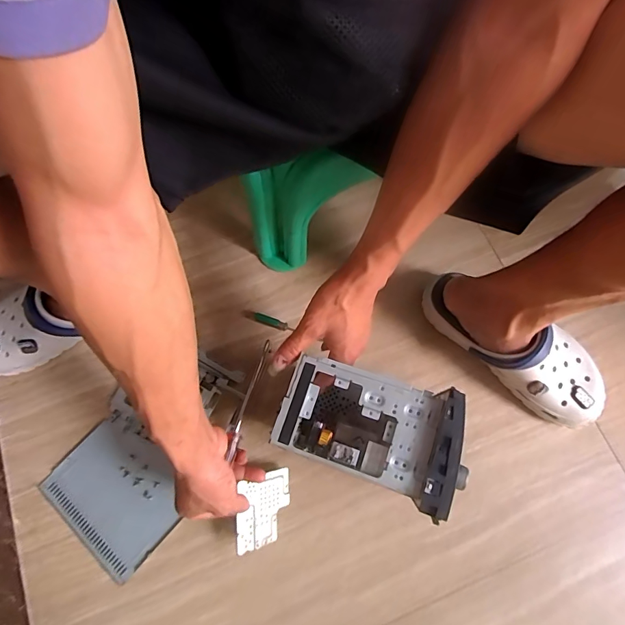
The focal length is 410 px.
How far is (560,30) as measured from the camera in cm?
24.2

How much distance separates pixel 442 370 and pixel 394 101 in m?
0.401

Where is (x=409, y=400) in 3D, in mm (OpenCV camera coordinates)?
(95, 86, 402)

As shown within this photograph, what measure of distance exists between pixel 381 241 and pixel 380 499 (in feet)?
1.186

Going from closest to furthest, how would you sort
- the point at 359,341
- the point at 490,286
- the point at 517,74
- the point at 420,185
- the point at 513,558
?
the point at 517,74 → the point at 420,185 → the point at 359,341 → the point at 490,286 → the point at 513,558

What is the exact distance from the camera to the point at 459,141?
0.299 m

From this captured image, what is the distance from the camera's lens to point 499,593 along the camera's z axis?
0.515 m

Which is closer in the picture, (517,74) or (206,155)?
(517,74)

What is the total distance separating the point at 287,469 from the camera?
0.552 m

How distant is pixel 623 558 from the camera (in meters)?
0.523

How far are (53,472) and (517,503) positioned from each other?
627mm

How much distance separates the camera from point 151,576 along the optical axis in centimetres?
52.4

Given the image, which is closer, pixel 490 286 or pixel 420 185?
pixel 420 185

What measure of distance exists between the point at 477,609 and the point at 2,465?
0.652 m

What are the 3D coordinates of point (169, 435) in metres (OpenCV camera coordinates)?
(-0.130, 0.112, 0.372)

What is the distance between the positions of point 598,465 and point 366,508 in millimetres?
323

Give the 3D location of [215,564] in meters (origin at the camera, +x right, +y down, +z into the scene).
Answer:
(-0.125, 0.325, 0.532)

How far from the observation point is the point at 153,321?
11.74 inches

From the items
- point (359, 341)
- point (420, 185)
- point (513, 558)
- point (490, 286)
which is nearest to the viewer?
point (420, 185)

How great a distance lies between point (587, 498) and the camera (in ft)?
1.790

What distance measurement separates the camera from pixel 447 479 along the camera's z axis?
1.200 ft

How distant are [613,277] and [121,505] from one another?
61.4 cm

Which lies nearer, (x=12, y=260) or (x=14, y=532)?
(x=12, y=260)
